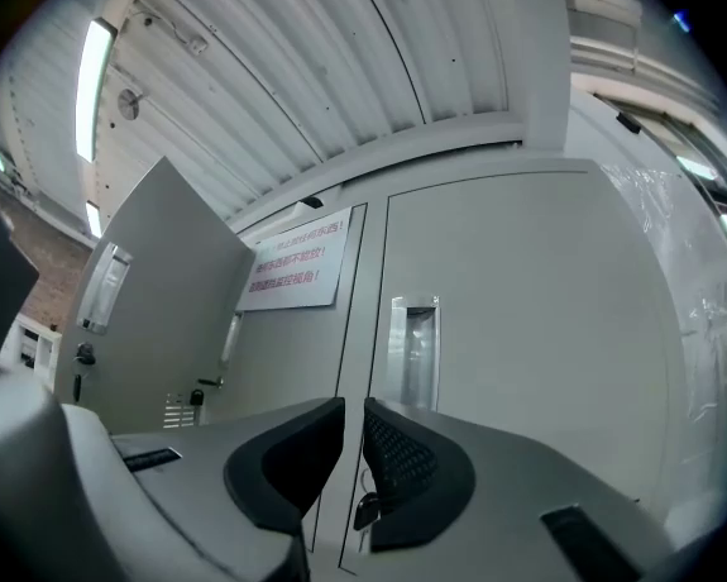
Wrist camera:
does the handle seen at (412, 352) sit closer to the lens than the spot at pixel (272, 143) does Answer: Yes
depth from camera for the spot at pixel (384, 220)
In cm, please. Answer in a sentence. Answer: The spot at pixel (384, 220) is at a depth of 22.2 cm.
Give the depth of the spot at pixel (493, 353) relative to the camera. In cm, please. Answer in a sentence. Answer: The spot at pixel (493, 353) appears at a camera distance of 11.9 cm.
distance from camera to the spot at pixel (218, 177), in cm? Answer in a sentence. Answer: Along the camera's viewing axis, the spot at pixel (218, 177) is 128.9 cm out.
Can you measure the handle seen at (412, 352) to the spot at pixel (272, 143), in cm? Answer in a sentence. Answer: The segment joining the handle seen at (412, 352) and the spot at pixel (272, 143) has a length of 155.6 cm.
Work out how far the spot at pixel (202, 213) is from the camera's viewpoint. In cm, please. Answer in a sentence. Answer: The camera sees the spot at pixel (202, 213) at a depth of 25.4 cm.
